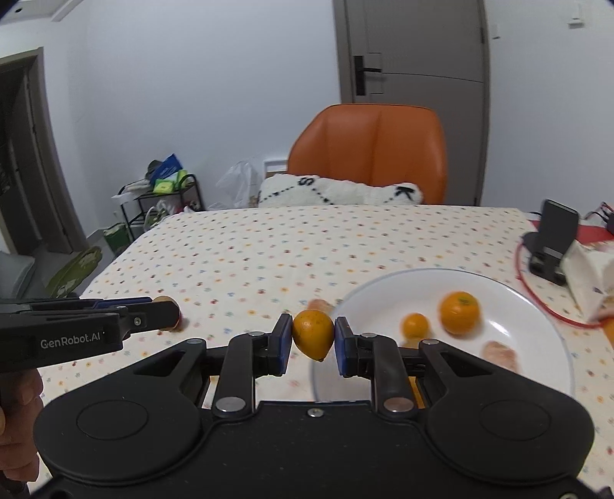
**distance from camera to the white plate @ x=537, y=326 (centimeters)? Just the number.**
18.6

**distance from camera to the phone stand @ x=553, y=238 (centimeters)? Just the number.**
28.4

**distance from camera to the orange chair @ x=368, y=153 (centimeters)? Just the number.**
77.4

